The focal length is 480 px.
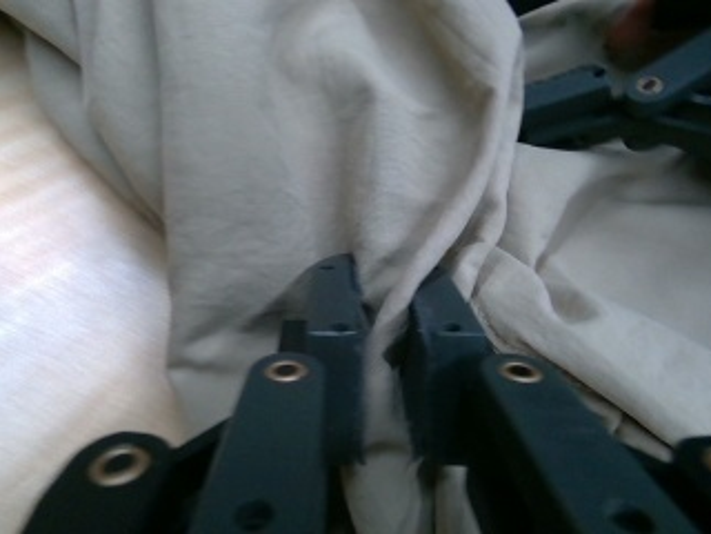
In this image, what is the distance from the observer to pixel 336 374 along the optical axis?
0.077 metres

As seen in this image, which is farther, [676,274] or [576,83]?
[676,274]

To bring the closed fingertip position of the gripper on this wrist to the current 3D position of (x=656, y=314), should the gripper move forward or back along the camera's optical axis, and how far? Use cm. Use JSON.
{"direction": "forward", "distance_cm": 4.7}

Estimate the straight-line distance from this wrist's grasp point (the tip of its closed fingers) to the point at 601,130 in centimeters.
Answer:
7.3

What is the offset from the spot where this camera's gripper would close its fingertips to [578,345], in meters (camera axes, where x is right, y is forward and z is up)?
(0.051, 0.005, -0.011)

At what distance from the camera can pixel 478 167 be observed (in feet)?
0.335

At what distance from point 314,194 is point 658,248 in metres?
0.134

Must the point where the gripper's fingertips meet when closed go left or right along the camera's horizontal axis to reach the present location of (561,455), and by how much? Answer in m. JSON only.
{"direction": "right", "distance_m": 0.020}

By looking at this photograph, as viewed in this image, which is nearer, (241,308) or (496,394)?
(496,394)

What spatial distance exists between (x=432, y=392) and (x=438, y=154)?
0.052 metres

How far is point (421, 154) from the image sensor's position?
0.338 feet

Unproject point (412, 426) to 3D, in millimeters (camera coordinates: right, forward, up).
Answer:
(10, 86, -28)

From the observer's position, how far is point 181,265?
97 millimetres

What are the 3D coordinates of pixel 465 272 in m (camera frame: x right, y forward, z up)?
(0.024, 0.109, -0.001)

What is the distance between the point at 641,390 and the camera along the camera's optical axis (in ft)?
0.384

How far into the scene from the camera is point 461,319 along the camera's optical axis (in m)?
0.083

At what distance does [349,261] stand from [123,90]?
0.070 meters

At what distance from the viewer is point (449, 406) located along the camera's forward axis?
7.9 cm

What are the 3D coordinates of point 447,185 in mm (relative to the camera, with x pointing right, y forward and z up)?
(19, 103, 17)

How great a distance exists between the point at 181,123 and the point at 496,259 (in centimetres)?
8.8

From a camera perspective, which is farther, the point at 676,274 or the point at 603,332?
the point at 676,274

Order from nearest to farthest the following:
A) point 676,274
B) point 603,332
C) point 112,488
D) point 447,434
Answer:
point 112,488, point 447,434, point 603,332, point 676,274

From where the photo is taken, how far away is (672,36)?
176mm

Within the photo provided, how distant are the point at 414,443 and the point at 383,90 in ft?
0.235

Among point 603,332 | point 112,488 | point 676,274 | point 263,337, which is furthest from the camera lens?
point 676,274

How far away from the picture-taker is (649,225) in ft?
0.579

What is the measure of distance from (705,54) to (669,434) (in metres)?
0.082
